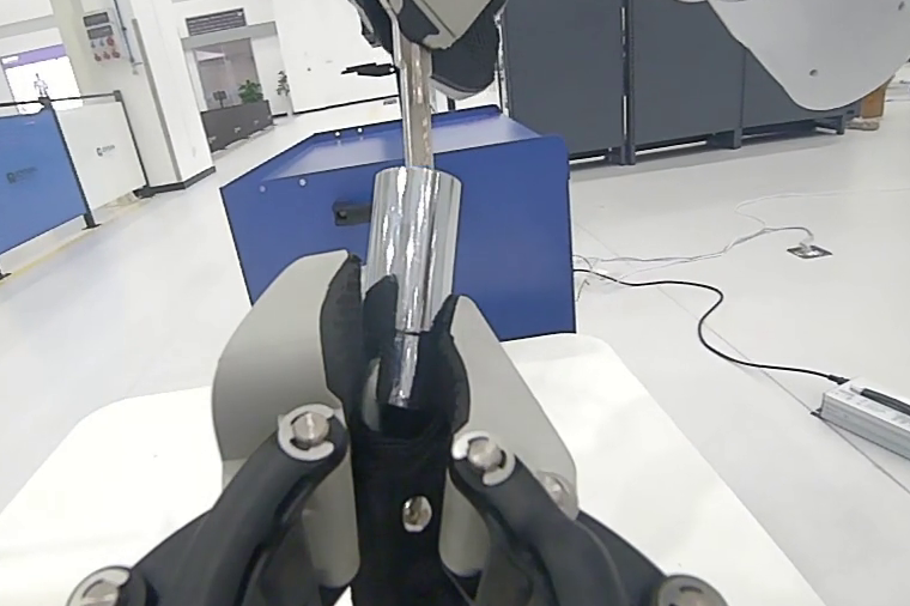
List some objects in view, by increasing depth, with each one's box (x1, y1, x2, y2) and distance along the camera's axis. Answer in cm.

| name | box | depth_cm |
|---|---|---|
| blue metal cabinet | [222, 107, 575, 340] | 68.1 |
| white partition panel | [60, 101, 145, 208] | 540.5 |
| dark gray cabinet | [200, 101, 273, 153] | 717.3 |

